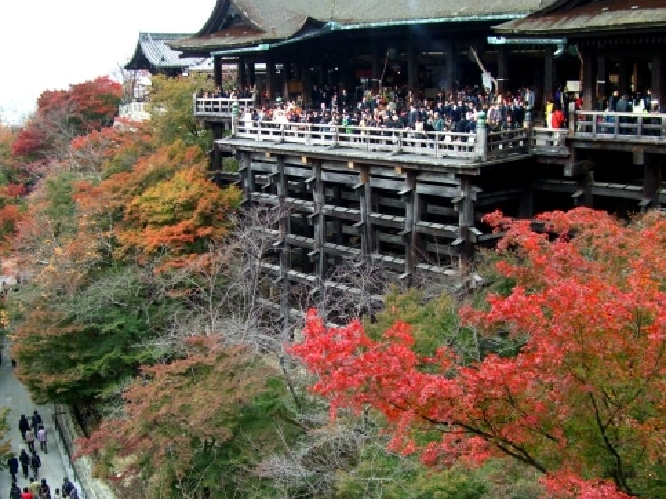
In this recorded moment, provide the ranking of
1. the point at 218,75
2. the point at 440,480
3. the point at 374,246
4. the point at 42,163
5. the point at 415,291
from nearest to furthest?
1. the point at 440,480
2. the point at 415,291
3. the point at 374,246
4. the point at 218,75
5. the point at 42,163

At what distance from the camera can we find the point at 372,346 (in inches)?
473

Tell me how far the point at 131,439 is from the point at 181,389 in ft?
4.76

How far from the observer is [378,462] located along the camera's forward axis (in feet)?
50.5

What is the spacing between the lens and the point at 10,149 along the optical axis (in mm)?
52153

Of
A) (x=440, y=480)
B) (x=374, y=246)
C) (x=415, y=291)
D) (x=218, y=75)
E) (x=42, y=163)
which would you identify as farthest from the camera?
(x=42, y=163)

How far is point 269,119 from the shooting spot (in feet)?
96.0

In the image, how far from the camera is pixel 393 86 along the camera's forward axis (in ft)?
96.3

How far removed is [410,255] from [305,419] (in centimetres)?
615

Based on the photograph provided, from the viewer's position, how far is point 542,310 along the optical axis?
36.9ft

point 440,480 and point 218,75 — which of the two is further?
point 218,75

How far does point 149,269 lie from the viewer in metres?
26.9

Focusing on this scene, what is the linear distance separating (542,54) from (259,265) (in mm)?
10275

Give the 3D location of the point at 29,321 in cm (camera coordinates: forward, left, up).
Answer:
(2648, 908, -216)

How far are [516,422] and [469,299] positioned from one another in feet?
31.1

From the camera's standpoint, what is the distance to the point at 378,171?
24.2m

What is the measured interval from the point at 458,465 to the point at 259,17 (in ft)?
68.8

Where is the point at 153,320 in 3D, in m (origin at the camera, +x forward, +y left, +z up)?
(26.49, 5.36, -2.12)

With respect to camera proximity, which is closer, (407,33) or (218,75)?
(407,33)

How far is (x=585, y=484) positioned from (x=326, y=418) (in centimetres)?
952

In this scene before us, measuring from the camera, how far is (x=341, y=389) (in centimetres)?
1077

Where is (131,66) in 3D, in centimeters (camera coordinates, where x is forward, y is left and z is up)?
(4873, 1119, 1016)

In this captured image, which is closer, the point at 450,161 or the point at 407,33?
the point at 450,161
